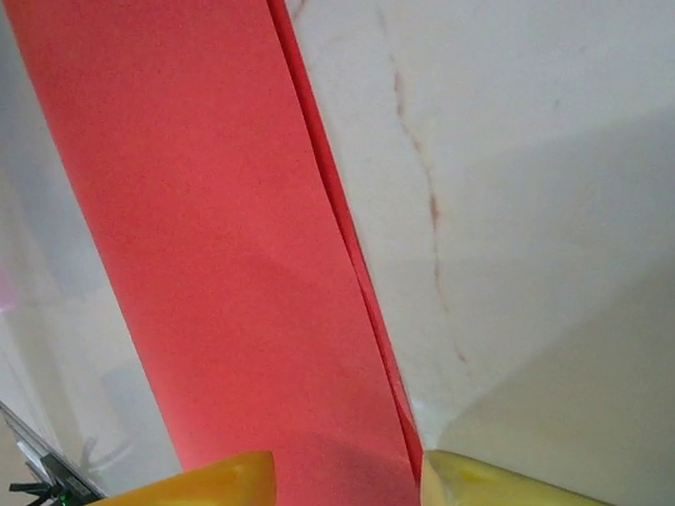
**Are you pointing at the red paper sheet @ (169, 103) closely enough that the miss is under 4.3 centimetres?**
no

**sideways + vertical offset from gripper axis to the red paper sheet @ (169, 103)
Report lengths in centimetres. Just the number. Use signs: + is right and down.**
-3.8, -6.3

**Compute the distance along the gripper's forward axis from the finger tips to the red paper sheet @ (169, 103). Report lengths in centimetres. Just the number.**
3.9

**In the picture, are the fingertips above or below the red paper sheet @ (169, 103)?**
below

